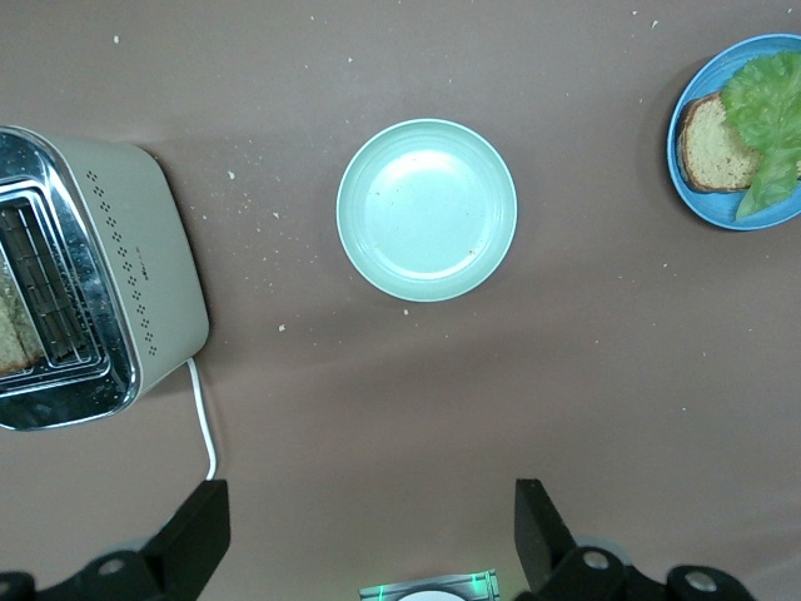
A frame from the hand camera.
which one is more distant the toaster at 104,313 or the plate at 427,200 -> The plate sits farther back.
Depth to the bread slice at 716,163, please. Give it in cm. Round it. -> That's 53 centimeters.
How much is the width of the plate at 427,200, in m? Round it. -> About 0.20 meters.
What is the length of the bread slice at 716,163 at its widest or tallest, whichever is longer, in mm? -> My estimate is 107 millimeters.
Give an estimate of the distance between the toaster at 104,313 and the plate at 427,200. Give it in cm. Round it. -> approx 34 centimeters
